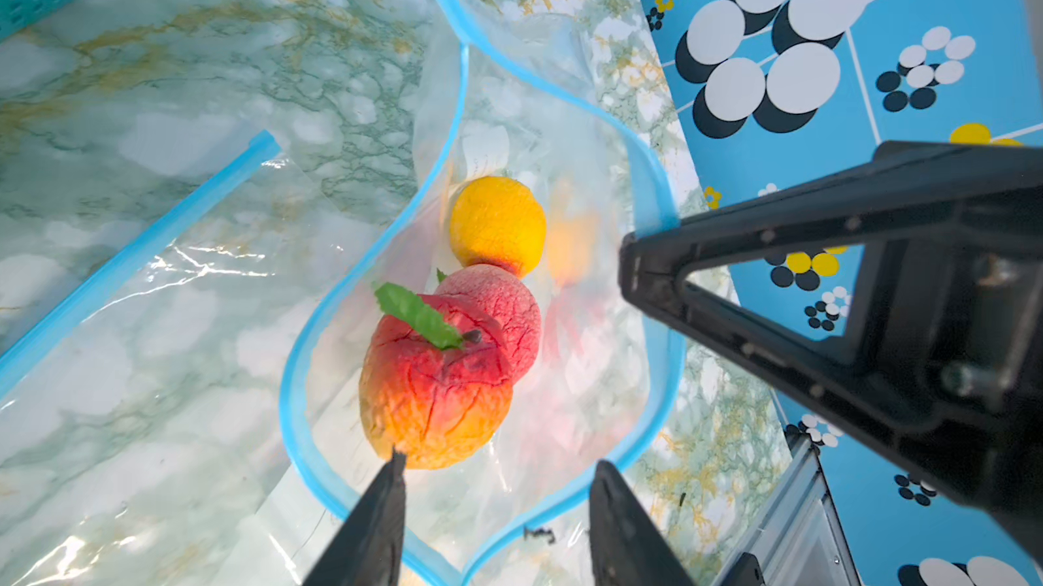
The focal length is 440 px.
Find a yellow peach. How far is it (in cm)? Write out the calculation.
Location: (498, 223)
Edges: (450, 214), (546, 235)
Size in pixels = √((546 - 450)² + (235 - 214)²) = 98 px
Real size ≈ 6.2 cm
Distance from the camera = focal length × real size / size in pixels = 440 × 6.2 / 98 = 27.8 cm
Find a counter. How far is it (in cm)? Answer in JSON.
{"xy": [168, 71], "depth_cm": 26.4}
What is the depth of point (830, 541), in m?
0.580
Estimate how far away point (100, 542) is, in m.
0.204
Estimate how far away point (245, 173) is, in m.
0.274
